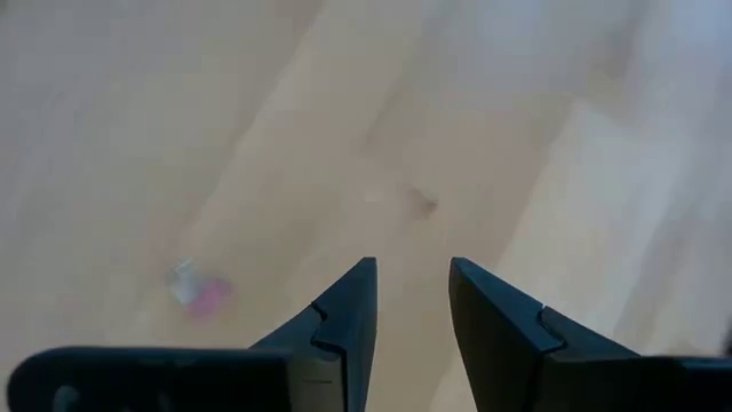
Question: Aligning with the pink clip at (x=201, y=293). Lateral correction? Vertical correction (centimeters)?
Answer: left: 8.2, then down: 3.2

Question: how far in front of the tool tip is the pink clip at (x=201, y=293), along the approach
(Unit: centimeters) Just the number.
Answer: 3.9

